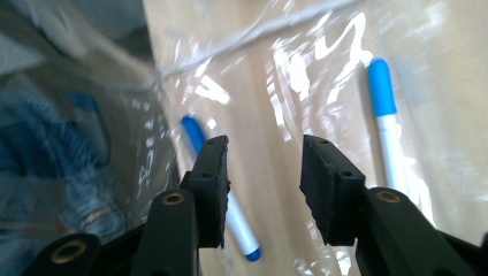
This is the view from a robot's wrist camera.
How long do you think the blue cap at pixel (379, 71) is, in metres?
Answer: Roughly 0.05 metres
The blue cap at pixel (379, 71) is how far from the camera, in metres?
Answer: Roughly 0.21 metres
